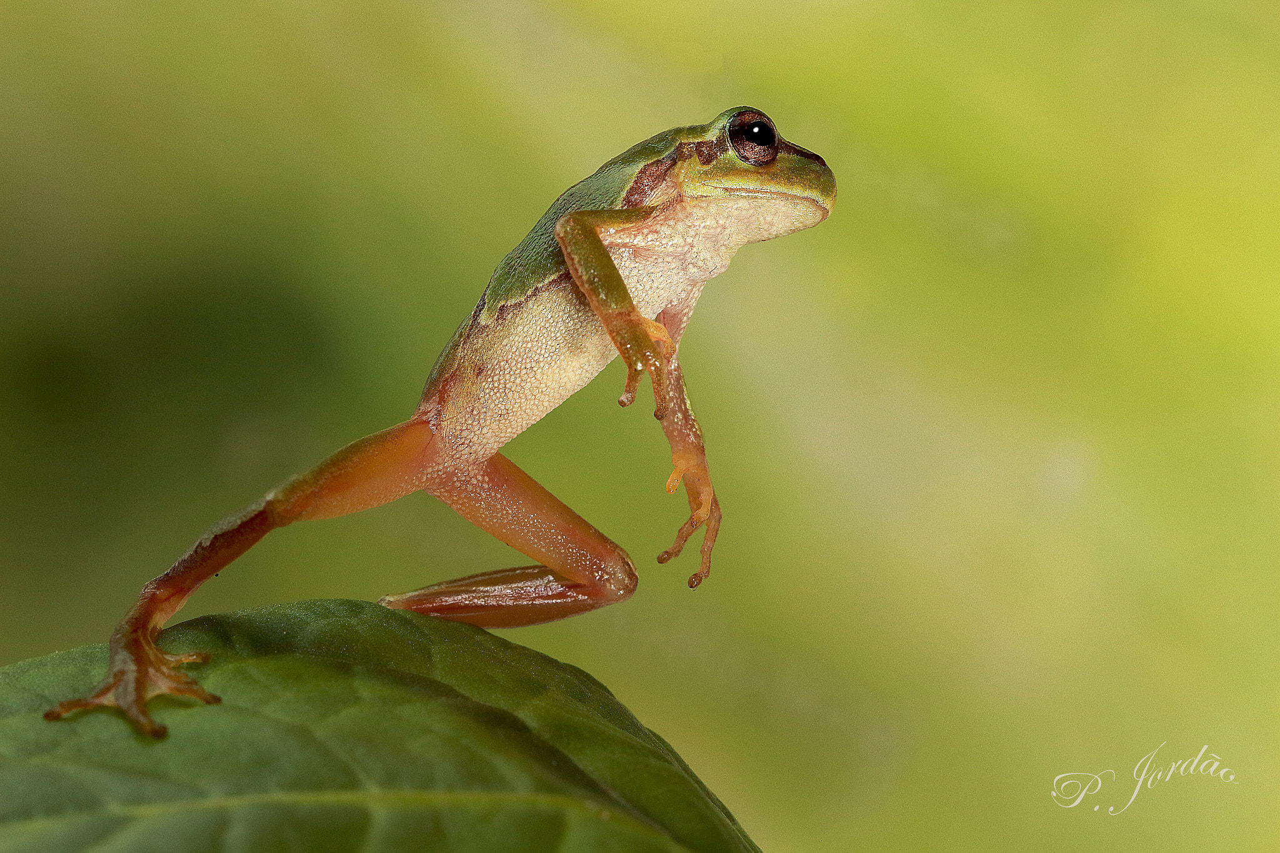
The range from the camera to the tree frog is 12.4 centimeters.
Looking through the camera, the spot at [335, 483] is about 11.8 centimeters away.
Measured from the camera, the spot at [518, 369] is 12.4 centimeters away.
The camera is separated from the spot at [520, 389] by 12.4 centimeters.
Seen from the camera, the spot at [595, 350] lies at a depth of 12.5 centimeters.
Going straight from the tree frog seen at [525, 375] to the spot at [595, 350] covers 0.6 centimeters.
